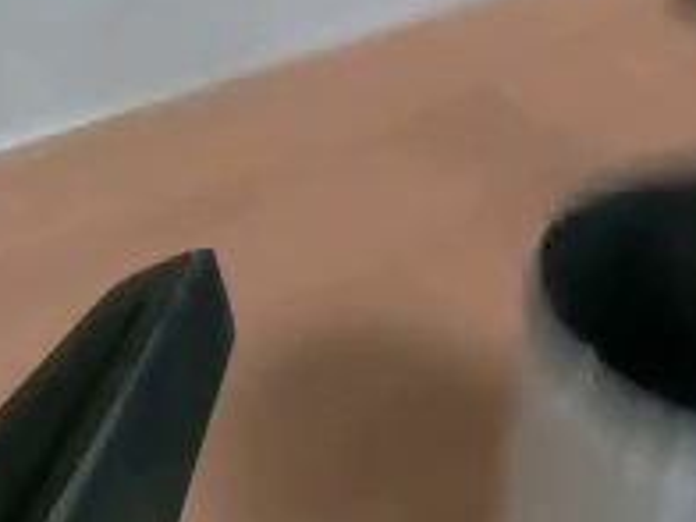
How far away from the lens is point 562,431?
354 mm

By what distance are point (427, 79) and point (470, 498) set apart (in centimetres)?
37.9

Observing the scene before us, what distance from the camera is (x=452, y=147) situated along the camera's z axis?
795 mm

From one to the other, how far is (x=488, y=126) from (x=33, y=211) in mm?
297

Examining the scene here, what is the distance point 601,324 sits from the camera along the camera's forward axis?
15.41 inches

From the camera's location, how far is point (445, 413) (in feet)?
1.999

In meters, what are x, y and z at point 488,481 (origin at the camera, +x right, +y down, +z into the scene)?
(0.071, 0.110, 0.576)

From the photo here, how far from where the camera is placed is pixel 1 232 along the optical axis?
0.726m

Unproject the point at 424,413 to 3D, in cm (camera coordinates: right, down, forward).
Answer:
(4.1, 8.0, 60.9)

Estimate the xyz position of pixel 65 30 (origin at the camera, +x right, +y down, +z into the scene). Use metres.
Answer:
(-0.166, -0.139, 0.762)

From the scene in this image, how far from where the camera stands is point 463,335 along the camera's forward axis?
65.4 cm

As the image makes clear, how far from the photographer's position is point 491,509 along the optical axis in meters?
0.562

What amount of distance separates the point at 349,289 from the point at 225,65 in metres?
0.231

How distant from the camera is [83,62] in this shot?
780mm

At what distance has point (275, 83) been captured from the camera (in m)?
0.843
